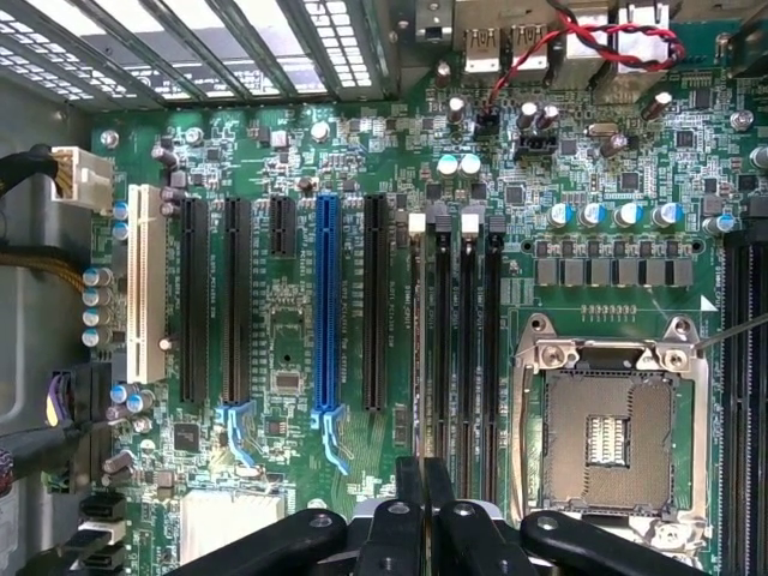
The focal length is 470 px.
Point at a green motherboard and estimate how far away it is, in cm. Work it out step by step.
Pixel: (567, 276)
Opposite edges: (165, 300), (722, 298)
Size in the image = √((722 - 165)² + (300 - 298)²) = 557 px
Real size ≈ 23.7 cm
Depth = focal length × real size / size in the image = 470 × 23.7 / 557 = 20.0 cm
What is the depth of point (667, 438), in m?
0.189
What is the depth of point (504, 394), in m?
0.198
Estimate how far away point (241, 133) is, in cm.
21.2
